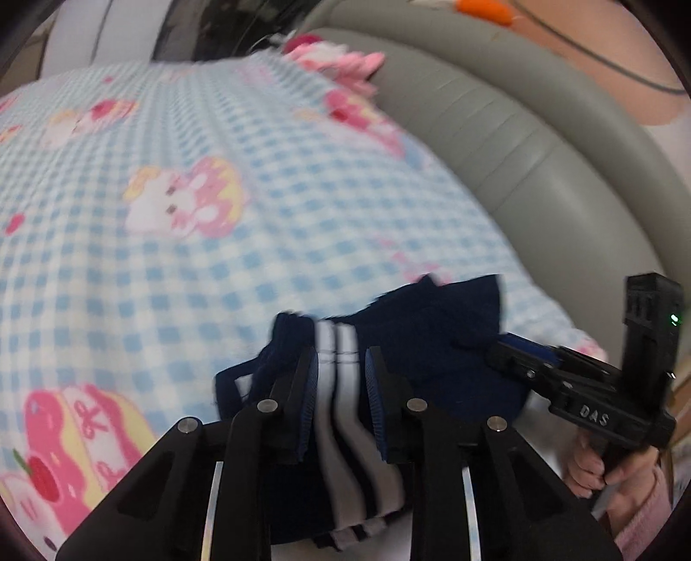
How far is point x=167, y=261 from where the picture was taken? 0.19m.
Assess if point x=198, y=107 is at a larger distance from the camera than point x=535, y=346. Yep.
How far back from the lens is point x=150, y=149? 0.25m.
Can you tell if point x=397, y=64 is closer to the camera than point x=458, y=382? Nope.
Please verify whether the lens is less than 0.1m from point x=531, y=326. Nope.
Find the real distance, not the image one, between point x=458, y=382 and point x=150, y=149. 0.42m.
